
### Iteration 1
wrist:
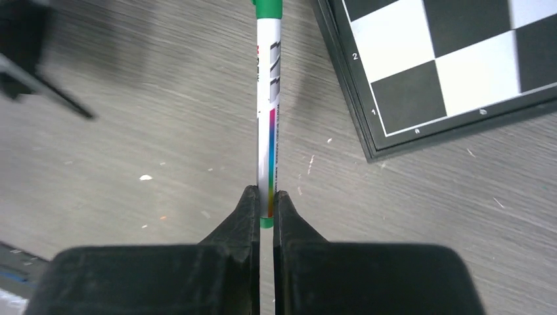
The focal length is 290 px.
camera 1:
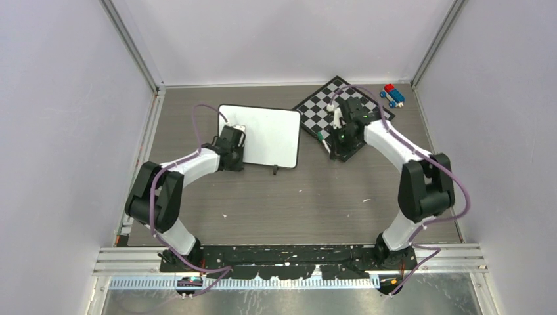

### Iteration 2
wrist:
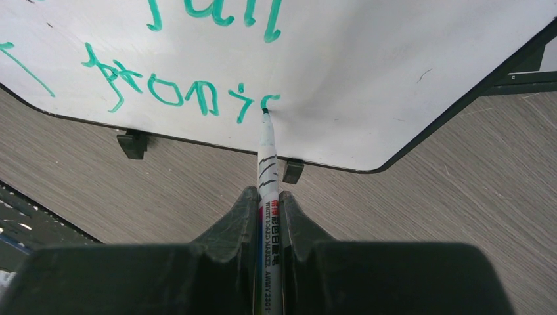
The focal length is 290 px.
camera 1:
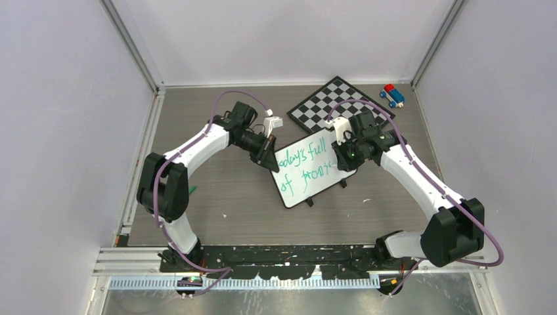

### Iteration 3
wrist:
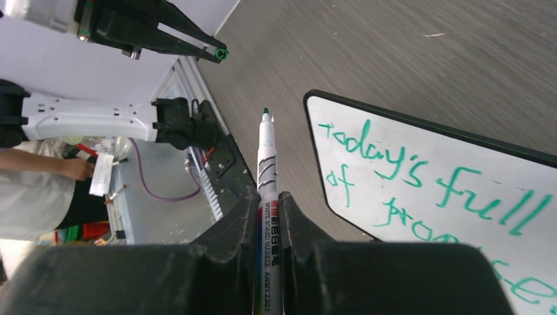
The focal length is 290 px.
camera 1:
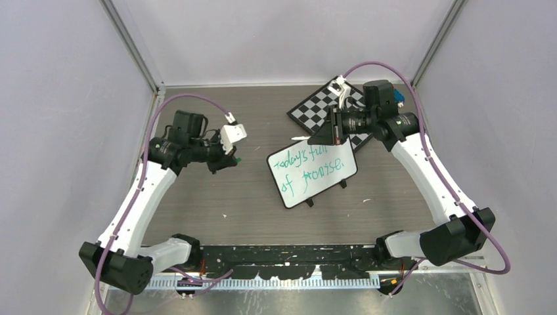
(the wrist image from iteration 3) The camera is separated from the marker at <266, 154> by 144 mm.
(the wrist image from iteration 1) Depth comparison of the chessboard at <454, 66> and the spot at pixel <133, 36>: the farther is the spot at pixel <133, 36>.
